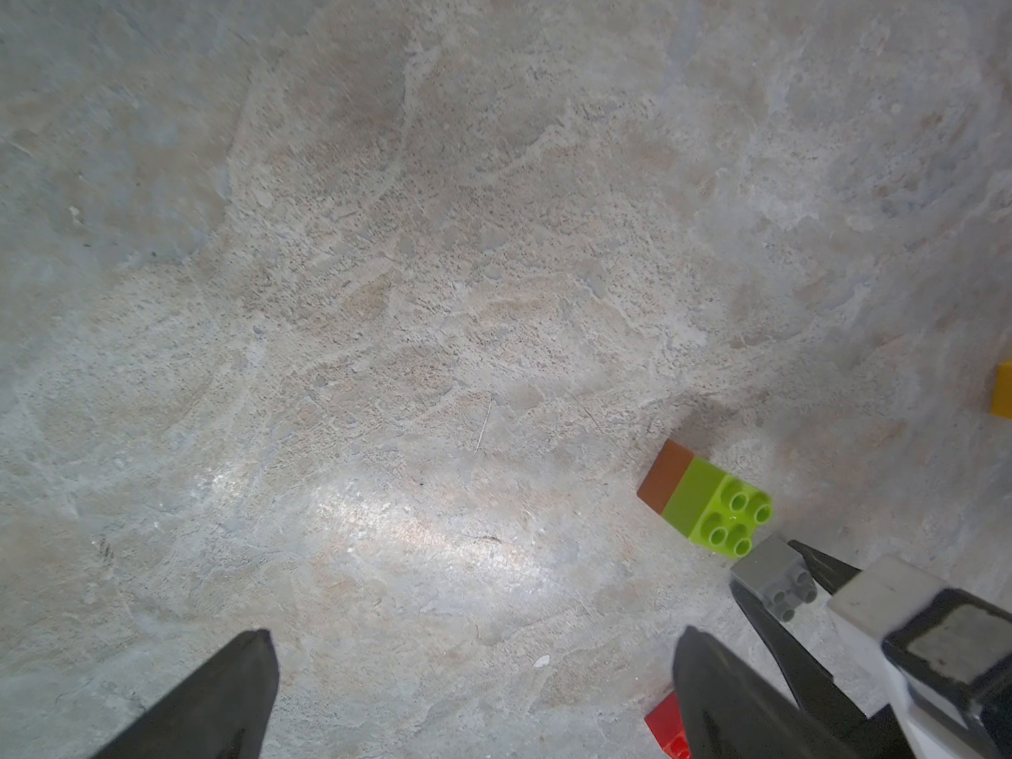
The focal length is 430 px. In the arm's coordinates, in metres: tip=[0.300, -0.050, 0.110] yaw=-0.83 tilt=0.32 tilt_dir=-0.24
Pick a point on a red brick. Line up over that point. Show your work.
Red brick: at (669, 733)
Going straight down, the gripper lands at: (416, 463)
Error right in the image ≈ 0.142 m
Error up in the image ≈ -0.177 m
Image right, in the arm's axes = (cos(yaw), sin(yaw)) = (cos(-0.83), sin(-0.83)) = (0.675, -0.738)
Image up, in the arm's axes = (-sin(yaw), cos(yaw)) = (0.738, 0.675)
Move = error right · image right + error up · image up = 0.142 · (0.675, -0.738) + (-0.177) · (0.738, 0.675) = (-0.035, -0.224) m
Target = tip + move = (0.300, -0.050) + (-0.035, -0.224) = (0.265, -0.274) m
Length of the move = √((-0.035)² + (-0.224)²) = 0.227 m
Lined up to begin with (within 0.02 m)? 0.227 ≥ 0.02, so no
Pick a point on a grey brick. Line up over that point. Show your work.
Grey brick: at (773, 578)
Going straight down, the gripper lands at: (416, 463)
Error right in the image ≈ 0.184 m
Error up in the image ≈ -0.076 m
Image right, in the arm's axes = (cos(yaw), sin(yaw)) = (cos(-0.83), sin(-0.83)) = (0.675, -0.738)
Image up, in the arm's axes = (-sin(yaw), cos(yaw)) = (0.738, 0.675)
Move = error right · image right + error up · image up = 0.184 · (0.675, -0.738) + (-0.076) · (0.738, 0.675) = (0.068, -0.187) m
Target = tip + move = (0.300, -0.050) + (0.068, -0.187) = (0.368, -0.237) m
Length of the move = √(0.068² + (-0.187)²) = 0.199 m
Lined up to begin with (within 0.02 m)? 0.199 ≥ 0.02, so no
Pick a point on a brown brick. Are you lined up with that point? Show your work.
Brown brick: at (666, 474)
Going straight down, the gripper lands at: (416, 463)
Error right in the image ≈ 0.116 m
Error up in the image ≈ -0.015 m
Image right, in the arm's axes = (cos(yaw), sin(yaw)) = (cos(-0.83), sin(-0.83)) = (0.675, -0.738)
Image up, in the arm's axes = (-sin(yaw), cos(yaw)) = (0.738, 0.675)
Move = error right · image right + error up · image up = 0.116 · (0.675, -0.738) + (-0.015) · (0.738, 0.675) = (0.067, -0.096) m
Target = tip + move = (0.300, -0.050) + (0.067, -0.096) = (0.367, -0.146) m
Length of the move = √(0.067² + (-0.096)²) = 0.117 m
Lined up (within 0.02 m)? 0.117 ≥ 0.02, so no
